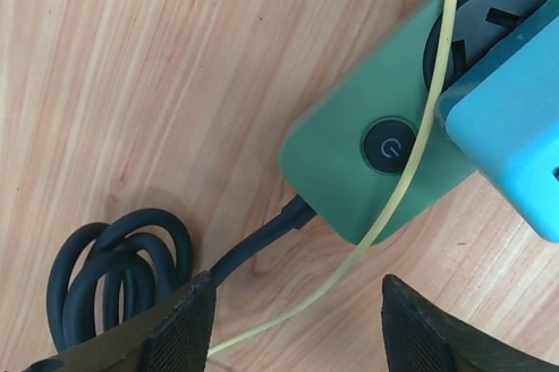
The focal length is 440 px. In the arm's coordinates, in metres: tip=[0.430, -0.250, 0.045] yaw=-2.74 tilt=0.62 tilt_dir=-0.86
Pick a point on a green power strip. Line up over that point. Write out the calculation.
Green power strip: pixel (324, 167)
Where the gripper would land: (314, 258)
Error right in the image ~ 0.009 m
Error up in the image ~ 0.042 m
Image right, in the arm's axes = (cos(yaw), sin(yaw)) = (cos(-2.74), sin(-2.74)) = (-0.920, -0.391)
Image up, in the arm's axes = (-sin(yaw), cos(yaw)) = (0.391, -0.920)
Move = error right * image right + error up * image up = 0.009 * (-0.920, -0.391) + 0.042 * (0.391, -0.920) = (0.008, -0.042) m
New position = tip + move = (0.430, -0.250) + (0.008, -0.042) = (0.438, -0.292) m
Length of the move = sqrt(0.008**2 + (-0.042)**2) = 0.043 m
Lined up already (within 0.02 m)? 0.043 >= 0.02, so no
